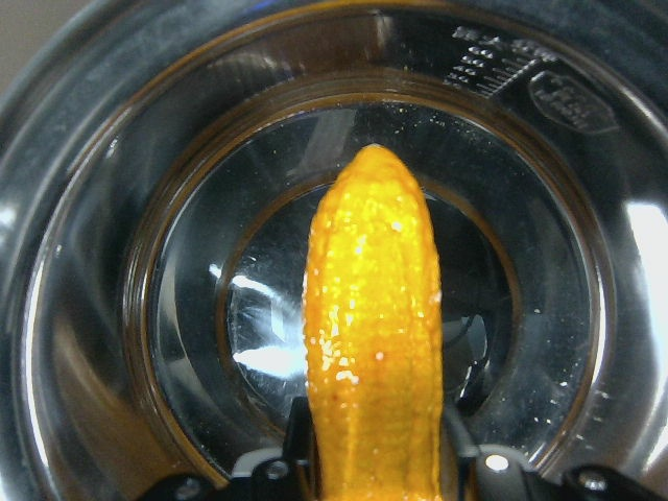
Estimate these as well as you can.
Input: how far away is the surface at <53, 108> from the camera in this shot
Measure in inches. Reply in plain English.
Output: The surface at <53, 108> appears at a camera distance of 5 inches.
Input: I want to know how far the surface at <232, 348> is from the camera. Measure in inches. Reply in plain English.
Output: Seen from the camera, the surface at <232, 348> lies at a depth of 9 inches.
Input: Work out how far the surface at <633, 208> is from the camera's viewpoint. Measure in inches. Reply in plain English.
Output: The camera depth at the surface at <633, 208> is 6 inches.
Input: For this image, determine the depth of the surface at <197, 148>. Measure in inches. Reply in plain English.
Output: Measured from the camera, the surface at <197, 148> is 7 inches away.
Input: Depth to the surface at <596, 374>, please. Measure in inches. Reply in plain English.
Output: The range from the camera to the surface at <596, 374> is 8 inches.
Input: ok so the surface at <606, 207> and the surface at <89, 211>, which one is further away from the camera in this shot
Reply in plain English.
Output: Of the surface at <606, 207> and the surface at <89, 211>, the more remote from the camera is the surface at <606, 207>.
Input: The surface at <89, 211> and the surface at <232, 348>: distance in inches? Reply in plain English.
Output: Measured point to point, the surface at <89, 211> and the surface at <232, 348> are 4 inches apart.
